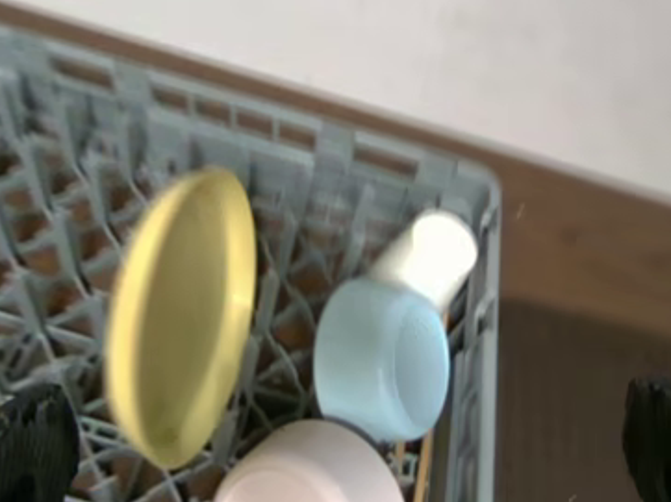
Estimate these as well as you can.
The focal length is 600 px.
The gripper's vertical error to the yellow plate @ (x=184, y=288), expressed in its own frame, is 6.2 inches down.
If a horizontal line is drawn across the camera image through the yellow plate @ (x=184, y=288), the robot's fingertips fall below it.
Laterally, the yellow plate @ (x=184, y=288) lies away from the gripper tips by 4.2 inches left.
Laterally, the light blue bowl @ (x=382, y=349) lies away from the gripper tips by 1.0 inches right.
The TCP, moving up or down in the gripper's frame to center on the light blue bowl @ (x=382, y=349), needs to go 7.0 inches down.
